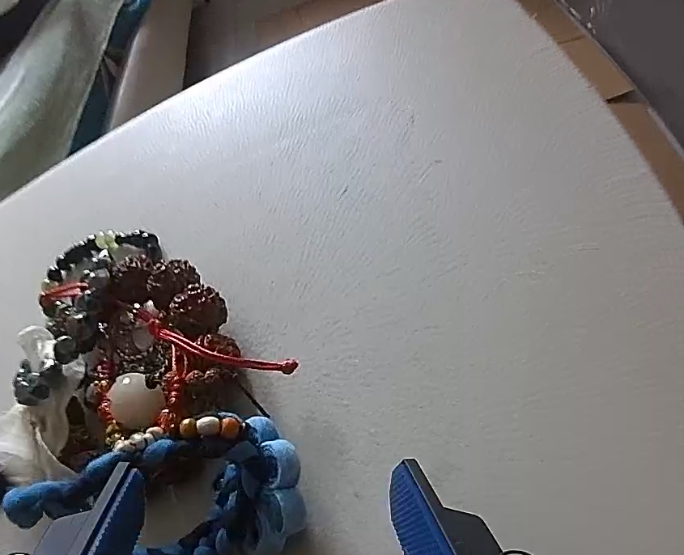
**Question:** what is distance of pixel (175,303) to the camera
Report lengths in inches. Answer in JSON.
**Answer:** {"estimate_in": 6.2}

**Question:** Which sits closer to the camera, pixel (593,119) or pixel (167,431), in this frame? Answer in JSON.
**Answer:** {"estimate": "pixel (167,431)"}

**Question:** Please estimate how far pixel (197,168) lies from pixel (167,431). Report lengths in inches. Answer in JSON.
**Answer:** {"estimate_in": 5.3}

**Question:** What's the z-distance of pixel (78,229) from the camera (inches)? Answer in JSON.
**Answer:** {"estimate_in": 9.4}

**Question:** Okay, pixel (586,288) versus pixel (197,168): which one's closer to the camera? Answer in JSON.
**Answer:** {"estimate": "pixel (586,288)"}

**Question:** Give me the depth of pixel (550,541). Report lengths in inches. Answer in JSON.
**Answer:** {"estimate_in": 3.9}

